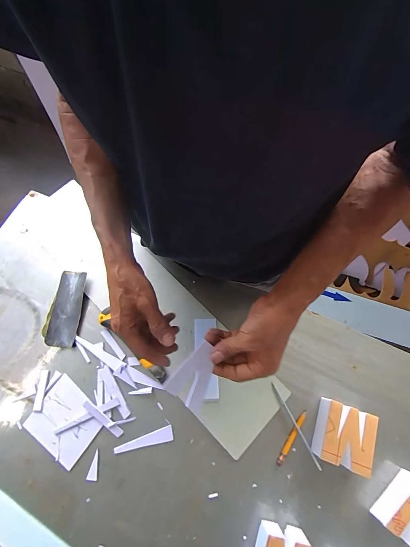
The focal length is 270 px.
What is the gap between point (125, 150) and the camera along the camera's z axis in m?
0.304

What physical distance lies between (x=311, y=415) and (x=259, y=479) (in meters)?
0.128

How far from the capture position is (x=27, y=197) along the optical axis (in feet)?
1.937

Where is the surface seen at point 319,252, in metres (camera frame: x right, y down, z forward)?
(0.142, -0.026, 0.339)

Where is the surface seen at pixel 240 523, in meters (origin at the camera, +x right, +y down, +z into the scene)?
(0.053, 0.372, 0.406)

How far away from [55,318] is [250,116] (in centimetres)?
45.4

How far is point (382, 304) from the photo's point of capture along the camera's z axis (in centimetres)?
128.9

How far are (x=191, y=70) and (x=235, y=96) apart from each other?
0.051m

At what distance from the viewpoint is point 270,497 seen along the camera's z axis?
1.365 ft

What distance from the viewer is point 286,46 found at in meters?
0.255

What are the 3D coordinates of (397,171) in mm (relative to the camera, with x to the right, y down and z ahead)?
(217, -115, 308)

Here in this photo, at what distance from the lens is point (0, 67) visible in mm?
1376

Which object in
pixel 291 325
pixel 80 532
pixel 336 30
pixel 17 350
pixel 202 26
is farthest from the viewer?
pixel 17 350

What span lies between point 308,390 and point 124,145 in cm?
45.7

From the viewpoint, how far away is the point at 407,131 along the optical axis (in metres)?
0.229

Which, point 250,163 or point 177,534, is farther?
point 177,534

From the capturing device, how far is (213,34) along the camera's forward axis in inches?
10.42

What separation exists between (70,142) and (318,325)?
48.1 cm

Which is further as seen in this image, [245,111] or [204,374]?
[204,374]

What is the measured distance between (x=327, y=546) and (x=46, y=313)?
58.5 centimetres

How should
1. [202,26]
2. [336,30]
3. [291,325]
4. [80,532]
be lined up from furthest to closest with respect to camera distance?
[80,532] → [291,325] → [202,26] → [336,30]

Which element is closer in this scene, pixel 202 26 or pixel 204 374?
pixel 202 26

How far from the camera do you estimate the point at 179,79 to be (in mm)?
278
